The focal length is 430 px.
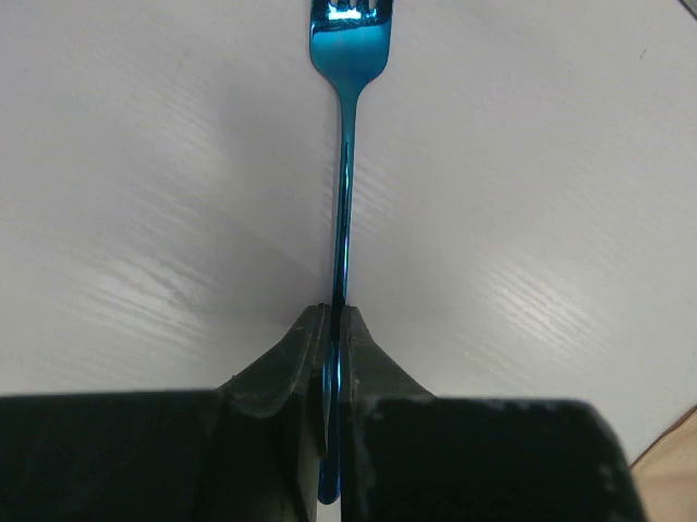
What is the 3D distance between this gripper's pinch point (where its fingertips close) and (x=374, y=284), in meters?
0.015

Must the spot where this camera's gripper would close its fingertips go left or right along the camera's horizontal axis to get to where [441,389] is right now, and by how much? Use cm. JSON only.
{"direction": "right", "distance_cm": 4.0}

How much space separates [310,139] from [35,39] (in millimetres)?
77

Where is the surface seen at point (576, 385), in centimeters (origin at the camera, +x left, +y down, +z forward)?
(-9.7, 5.2, 18.4)

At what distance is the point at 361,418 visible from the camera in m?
0.032

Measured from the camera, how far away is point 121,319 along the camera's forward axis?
139 mm

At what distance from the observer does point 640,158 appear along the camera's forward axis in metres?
0.156

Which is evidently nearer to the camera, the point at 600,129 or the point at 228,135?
the point at 228,135

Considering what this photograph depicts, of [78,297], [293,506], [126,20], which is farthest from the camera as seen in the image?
[78,297]

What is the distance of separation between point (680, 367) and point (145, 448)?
0.232 meters

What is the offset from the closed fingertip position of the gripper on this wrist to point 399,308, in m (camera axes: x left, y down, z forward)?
(-0.021, 0.000, 0.007)

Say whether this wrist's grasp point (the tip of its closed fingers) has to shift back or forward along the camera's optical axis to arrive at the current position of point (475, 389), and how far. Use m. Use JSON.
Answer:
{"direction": "forward", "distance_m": 0.025}

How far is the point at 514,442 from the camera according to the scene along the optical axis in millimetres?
31

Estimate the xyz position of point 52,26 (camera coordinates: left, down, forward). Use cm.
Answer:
(8.0, -6.3, 11.2)

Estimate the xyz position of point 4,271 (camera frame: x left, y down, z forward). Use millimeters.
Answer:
(106, 2, 128)

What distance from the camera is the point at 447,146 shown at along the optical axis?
14.1cm

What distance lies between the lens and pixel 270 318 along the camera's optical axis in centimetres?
14.8

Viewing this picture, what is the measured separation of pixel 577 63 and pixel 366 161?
78 mm

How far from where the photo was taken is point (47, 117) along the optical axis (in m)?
0.118

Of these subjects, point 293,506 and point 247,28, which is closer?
point 293,506

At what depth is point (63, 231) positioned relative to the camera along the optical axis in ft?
0.418

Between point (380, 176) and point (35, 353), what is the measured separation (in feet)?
0.416

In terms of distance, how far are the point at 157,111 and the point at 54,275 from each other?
61 mm

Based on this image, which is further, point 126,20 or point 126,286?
point 126,286

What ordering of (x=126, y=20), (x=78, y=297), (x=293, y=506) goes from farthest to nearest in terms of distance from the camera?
(x=78, y=297)
(x=126, y=20)
(x=293, y=506)

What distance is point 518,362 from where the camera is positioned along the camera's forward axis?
0.571ft
